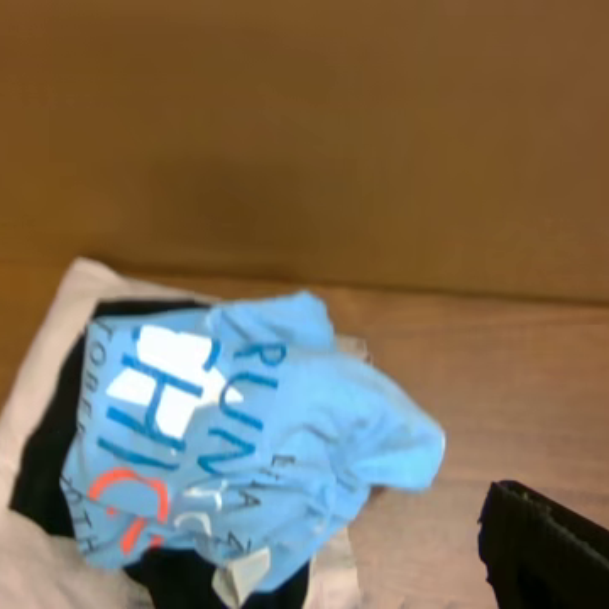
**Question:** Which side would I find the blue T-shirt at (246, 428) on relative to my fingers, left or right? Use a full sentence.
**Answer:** The blue T-shirt at (246, 428) lies to the gripper's right.

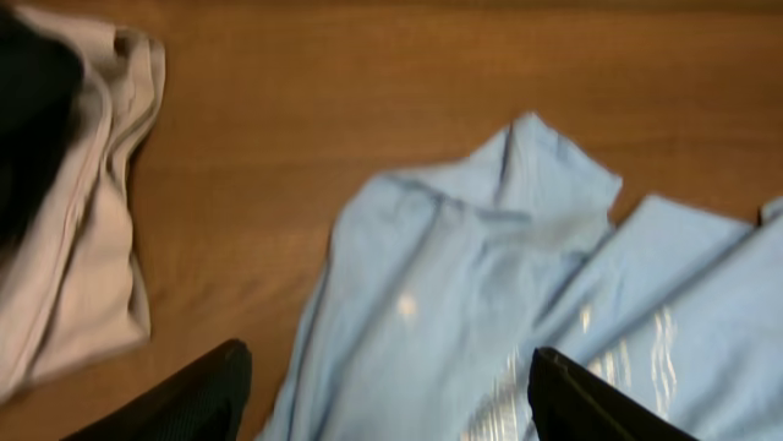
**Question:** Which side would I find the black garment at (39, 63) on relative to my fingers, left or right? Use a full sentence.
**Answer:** The black garment at (39, 63) lies to the gripper's left.

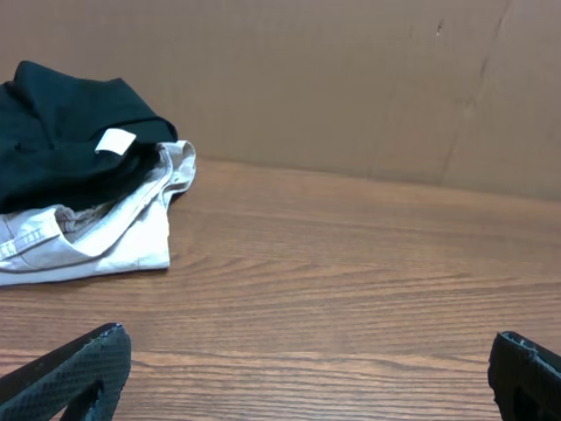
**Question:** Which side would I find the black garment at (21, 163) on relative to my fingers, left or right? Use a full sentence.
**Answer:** The black garment at (21, 163) lies to the gripper's left.

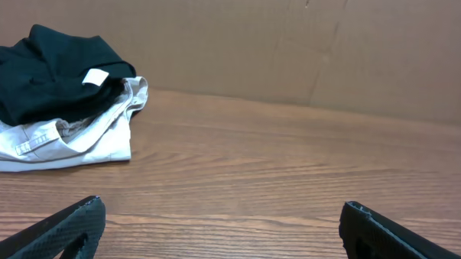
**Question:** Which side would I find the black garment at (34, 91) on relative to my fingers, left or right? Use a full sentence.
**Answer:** The black garment at (34, 91) lies to the gripper's left.

